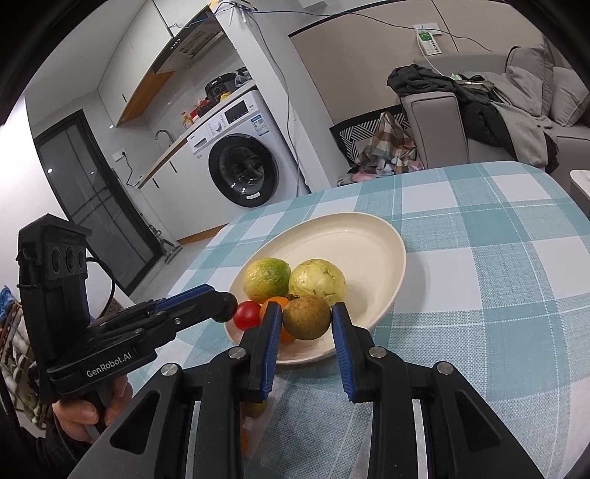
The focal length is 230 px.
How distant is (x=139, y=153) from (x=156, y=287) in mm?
1490

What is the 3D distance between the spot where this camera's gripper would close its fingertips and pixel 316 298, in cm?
1.5

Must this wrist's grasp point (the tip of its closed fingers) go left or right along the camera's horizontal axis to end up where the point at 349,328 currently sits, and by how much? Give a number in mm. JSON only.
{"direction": "right", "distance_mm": 18}

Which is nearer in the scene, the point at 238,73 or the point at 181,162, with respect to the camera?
the point at 238,73

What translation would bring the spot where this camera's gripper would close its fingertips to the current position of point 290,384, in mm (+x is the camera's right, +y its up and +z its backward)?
(-13, -68, -32)

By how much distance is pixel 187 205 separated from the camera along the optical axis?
178.1 cm

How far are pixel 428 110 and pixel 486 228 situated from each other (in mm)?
658

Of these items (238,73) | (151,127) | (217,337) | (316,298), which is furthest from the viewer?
(151,127)

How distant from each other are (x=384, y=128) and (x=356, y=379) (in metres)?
1.50

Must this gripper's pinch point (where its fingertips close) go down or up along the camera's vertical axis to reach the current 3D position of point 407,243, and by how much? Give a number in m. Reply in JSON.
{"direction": "up", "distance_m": 0.050}

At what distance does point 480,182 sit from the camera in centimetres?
23.8

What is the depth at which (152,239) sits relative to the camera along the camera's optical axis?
6.688 feet

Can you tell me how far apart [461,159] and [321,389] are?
897 millimetres

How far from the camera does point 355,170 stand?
1.47 metres

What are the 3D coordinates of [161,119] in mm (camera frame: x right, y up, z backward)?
(-1542, 1459, -1729)

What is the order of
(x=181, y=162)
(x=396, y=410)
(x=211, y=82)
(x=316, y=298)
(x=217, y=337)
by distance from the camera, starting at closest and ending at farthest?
(x=396, y=410) → (x=316, y=298) → (x=217, y=337) → (x=211, y=82) → (x=181, y=162)

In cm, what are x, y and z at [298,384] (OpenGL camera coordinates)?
(-0.6, -10.3, -15.9)

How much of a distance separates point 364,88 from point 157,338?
5.302 ft

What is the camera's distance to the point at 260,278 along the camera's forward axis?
0.699 ft

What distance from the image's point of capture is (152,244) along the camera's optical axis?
2039 millimetres

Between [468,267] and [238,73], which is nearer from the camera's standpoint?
[468,267]

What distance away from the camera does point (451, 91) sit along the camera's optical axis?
51.5 centimetres

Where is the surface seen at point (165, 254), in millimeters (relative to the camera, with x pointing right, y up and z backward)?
(-1541, 15, -2140)

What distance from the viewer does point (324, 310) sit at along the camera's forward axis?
0.12 m

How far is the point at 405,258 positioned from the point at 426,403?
0.13m

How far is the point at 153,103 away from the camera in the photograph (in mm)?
1606

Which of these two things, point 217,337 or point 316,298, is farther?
point 217,337
